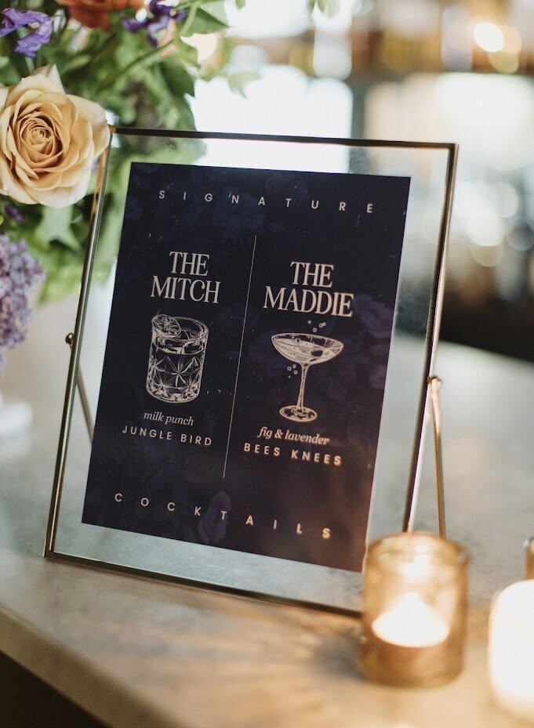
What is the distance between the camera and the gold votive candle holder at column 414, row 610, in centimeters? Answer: about 56.2 centimeters
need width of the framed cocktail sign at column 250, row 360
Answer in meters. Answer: about 0.195 meters
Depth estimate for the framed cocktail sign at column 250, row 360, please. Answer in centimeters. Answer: about 64.6 centimeters
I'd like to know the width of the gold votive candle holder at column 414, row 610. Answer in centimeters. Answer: about 4.8 centimeters
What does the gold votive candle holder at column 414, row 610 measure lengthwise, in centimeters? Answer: about 7.3 centimeters
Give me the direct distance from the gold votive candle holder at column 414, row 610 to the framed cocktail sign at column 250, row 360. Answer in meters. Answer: about 0.166 meters
